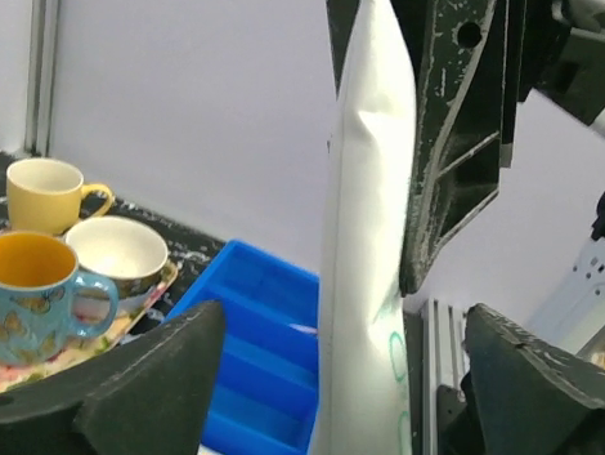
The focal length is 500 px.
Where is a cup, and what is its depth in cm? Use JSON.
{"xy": [21, 271], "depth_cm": 51.9}
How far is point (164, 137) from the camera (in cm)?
82.4
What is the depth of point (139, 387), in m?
0.09
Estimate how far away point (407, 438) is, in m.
0.14
